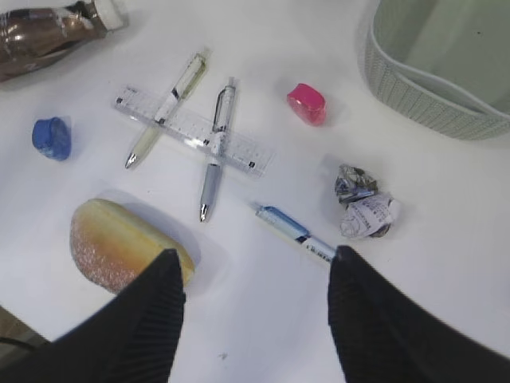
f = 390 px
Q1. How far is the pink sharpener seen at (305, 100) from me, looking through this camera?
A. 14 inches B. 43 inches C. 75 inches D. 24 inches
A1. A

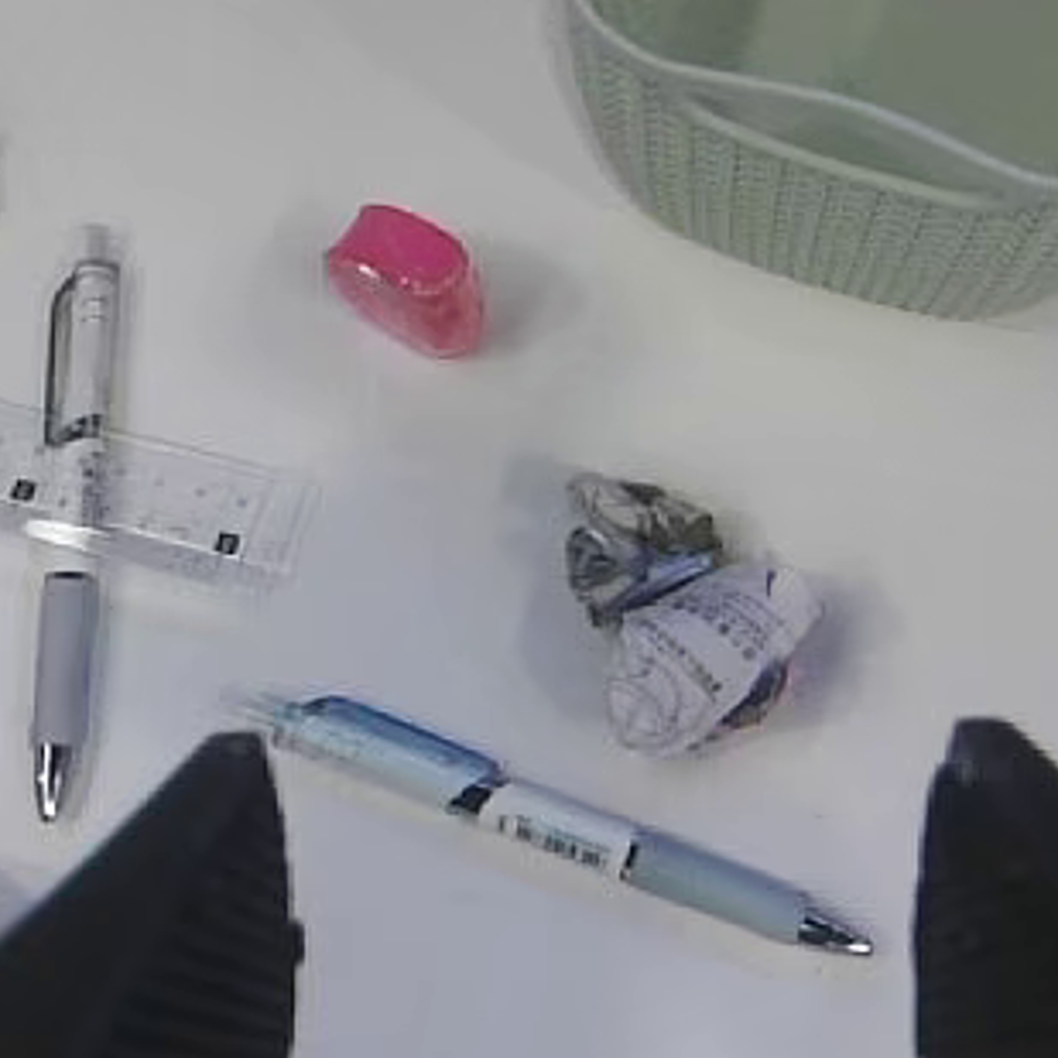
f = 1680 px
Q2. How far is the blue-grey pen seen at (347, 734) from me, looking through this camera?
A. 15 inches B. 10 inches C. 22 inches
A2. A

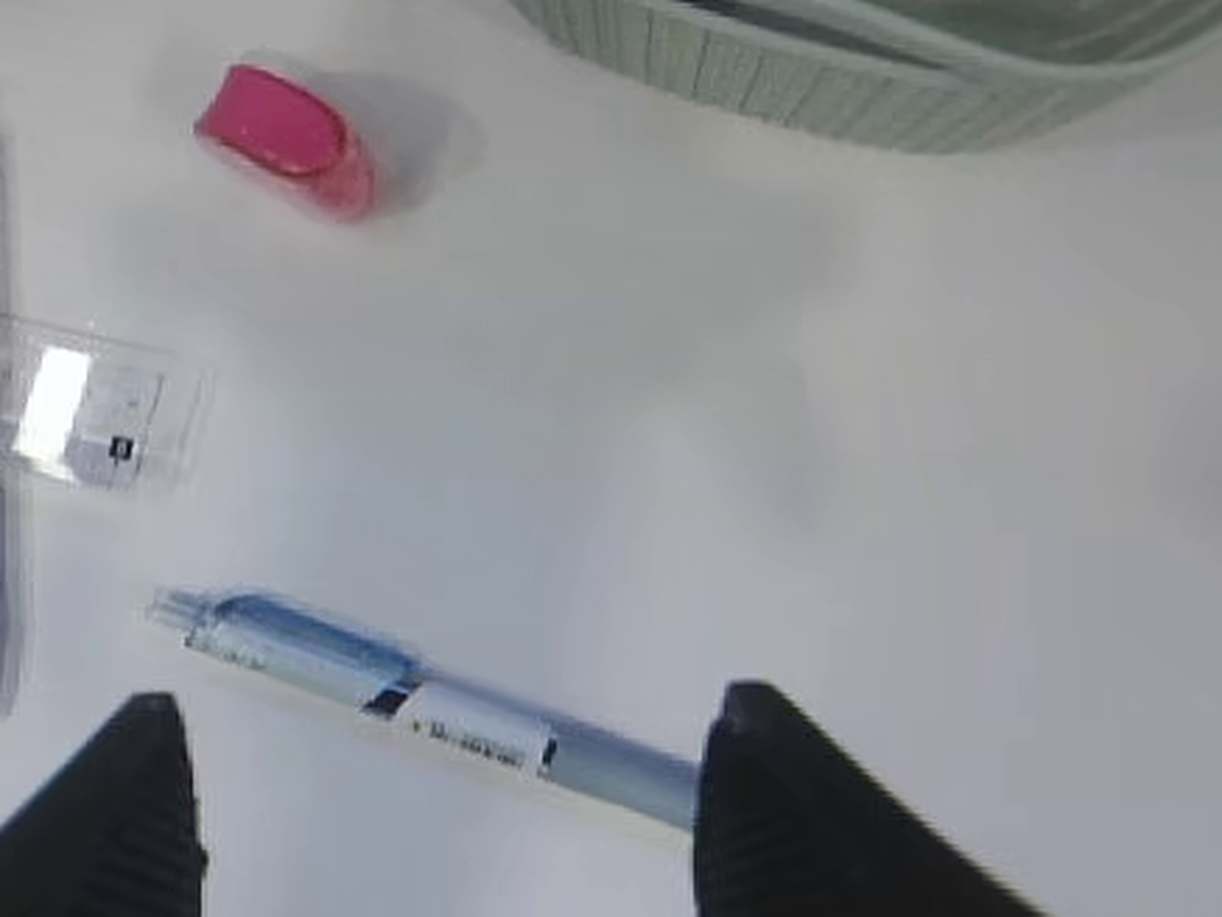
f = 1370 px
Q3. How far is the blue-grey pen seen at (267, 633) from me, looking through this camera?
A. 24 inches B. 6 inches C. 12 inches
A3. C

